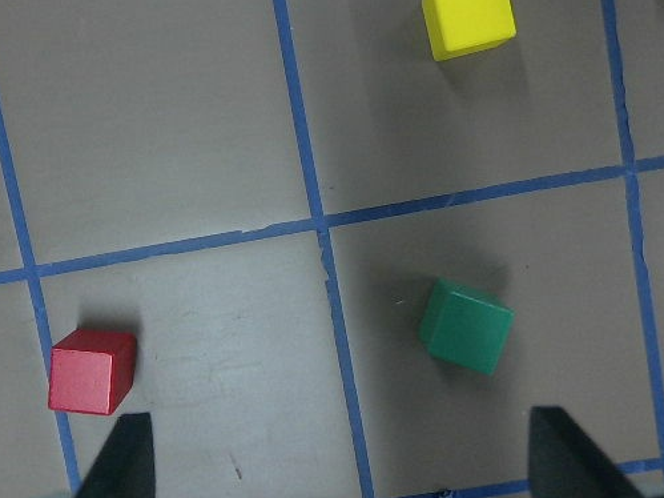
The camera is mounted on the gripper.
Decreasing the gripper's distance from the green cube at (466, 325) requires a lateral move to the right.
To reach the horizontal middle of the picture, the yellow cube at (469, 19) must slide left.
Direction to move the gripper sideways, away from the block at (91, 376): right.
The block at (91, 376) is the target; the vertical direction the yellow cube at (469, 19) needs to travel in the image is down.
